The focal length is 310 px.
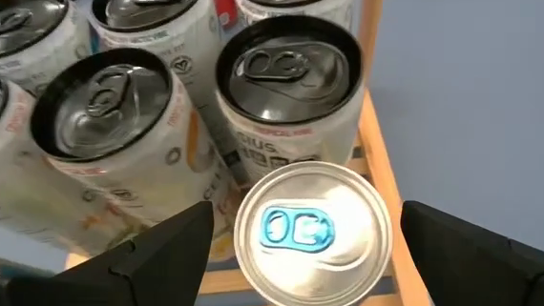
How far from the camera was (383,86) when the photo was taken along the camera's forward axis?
0.32 meters

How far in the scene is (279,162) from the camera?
4.80 inches

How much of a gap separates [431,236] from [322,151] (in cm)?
4.8

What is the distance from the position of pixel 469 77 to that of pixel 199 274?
32.8 centimetres

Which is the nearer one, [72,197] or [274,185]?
[274,185]

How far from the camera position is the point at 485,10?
0.36 m

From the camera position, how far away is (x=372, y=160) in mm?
251

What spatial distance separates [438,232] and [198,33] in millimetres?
134

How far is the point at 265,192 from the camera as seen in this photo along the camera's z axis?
0.11 metres

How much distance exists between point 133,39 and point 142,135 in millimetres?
58

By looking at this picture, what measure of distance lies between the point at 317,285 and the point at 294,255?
0.01 meters

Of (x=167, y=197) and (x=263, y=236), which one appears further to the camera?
(x=167, y=197)

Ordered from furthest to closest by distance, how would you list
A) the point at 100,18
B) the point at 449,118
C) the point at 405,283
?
the point at 449,118, the point at 405,283, the point at 100,18

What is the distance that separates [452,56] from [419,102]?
0.08 meters

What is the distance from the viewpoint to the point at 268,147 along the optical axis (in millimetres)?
115

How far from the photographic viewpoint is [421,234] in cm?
9.1

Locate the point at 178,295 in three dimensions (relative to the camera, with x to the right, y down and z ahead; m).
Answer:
(-0.024, 0.037, 0.078)

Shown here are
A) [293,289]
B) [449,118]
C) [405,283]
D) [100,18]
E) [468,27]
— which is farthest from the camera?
[468,27]

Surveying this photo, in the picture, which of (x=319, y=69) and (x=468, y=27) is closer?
(x=319, y=69)

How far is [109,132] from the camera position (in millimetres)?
110

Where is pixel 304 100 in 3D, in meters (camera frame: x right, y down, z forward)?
(0.012, -0.018, 0.108)

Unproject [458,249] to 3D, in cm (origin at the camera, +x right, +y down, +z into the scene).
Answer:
(4.6, 2.4, 7.5)

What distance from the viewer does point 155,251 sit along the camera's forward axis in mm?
68
